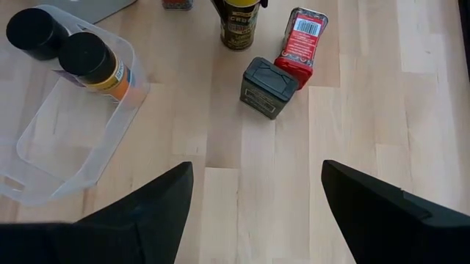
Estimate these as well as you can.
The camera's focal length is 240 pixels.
(1) Where would the seasoning jar at pixel (89,59) land, bottom or top, once the image is given a quarter-turn clockwise?
(a) bottom (b) top
Solution: (b)
(2) If the photo were rotated 360 degrees, which side would the seasoning jar at pixel (89,59) end up on, left or right?
(a) left (b) right
Solution: (a)
